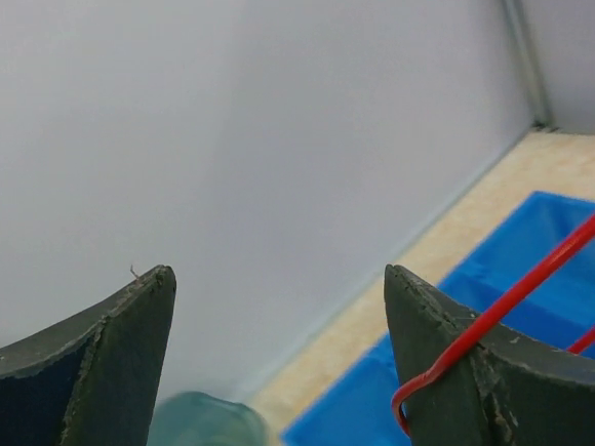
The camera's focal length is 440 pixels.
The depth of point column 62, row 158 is 55.1 cm.
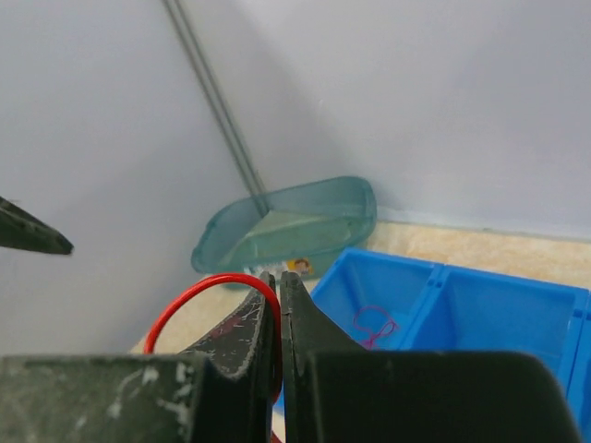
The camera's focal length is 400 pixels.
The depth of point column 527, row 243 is 64.9 cm.
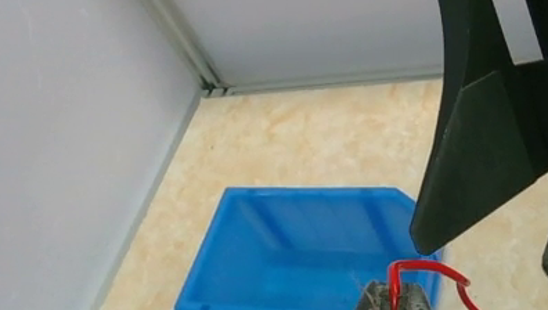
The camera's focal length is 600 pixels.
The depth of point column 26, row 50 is 79.9 cm.
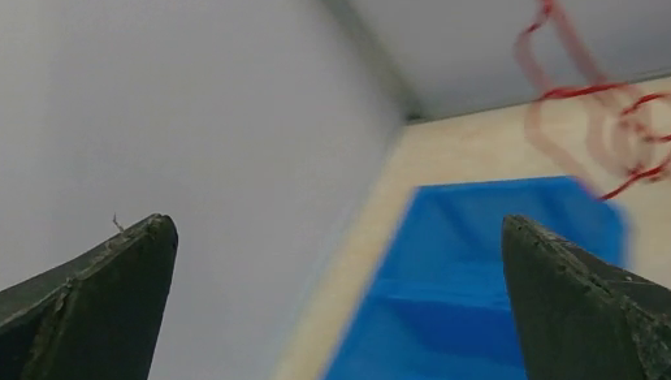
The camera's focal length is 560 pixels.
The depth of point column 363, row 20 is 99.8 cm.
